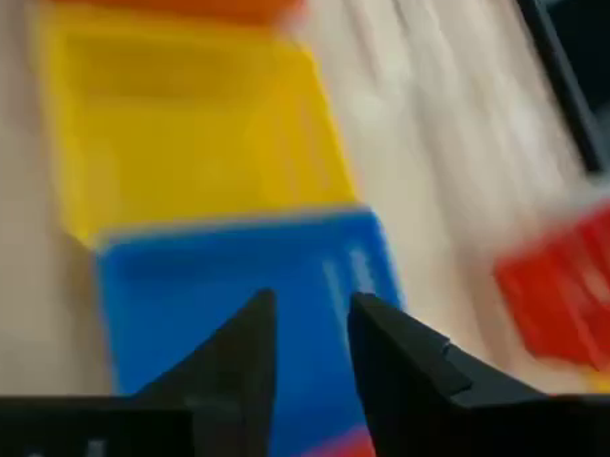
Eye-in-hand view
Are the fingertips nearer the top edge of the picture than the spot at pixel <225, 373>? yes
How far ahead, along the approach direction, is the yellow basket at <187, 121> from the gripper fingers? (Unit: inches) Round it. ~7 inches
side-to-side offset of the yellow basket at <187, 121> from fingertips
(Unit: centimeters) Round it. 7 centimeters to the left
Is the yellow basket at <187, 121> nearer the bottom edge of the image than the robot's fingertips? no
